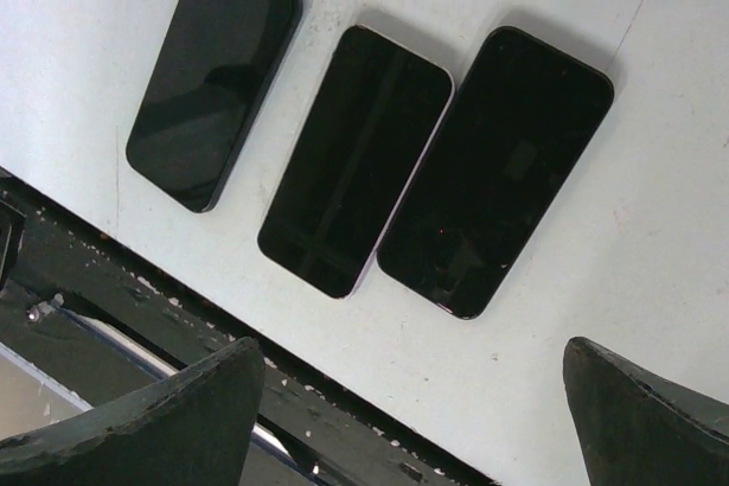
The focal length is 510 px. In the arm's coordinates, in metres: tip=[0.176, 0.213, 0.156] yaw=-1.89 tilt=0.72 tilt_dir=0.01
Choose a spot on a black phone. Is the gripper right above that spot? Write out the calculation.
Black phone: pixel (225, 44)
Going straight down, the gripper lands at: (486, 265)
Gap right in the image ≈ -0.153 m
Gap up in the image ≈ 0.128 m
Image right, in the arm's axes = (cos(yaw), sin(yaw)) = (cos(-1.89), sin(-1.89)) = (-0.314, -0.949)
Image up, in the arm's axes = (-sin(yaw), cos(yaw)) = (0.949, -0.314)
Move = gap right × image right + gap up × image up = -0.153 × (-0.314, -0.949) + 0.128 × (0.949, -0.314) = (0.170, 0.105) m
Goal = tip + move = (0.176, 0.213) + (0.170, 0.105) = (0.346, 0.318) m
Distance to move = √(0.170² + 0.105²) = 0.200 m
Lined up (within 0.02 m)? 0.200 ≥ 0.02, so no
